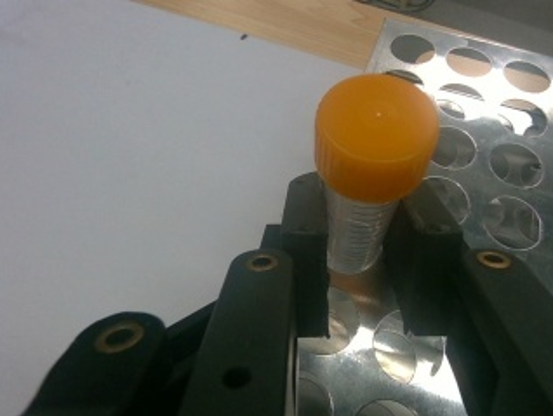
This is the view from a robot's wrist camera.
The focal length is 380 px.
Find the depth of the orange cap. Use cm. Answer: 5.5cm
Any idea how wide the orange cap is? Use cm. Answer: 1.7cm
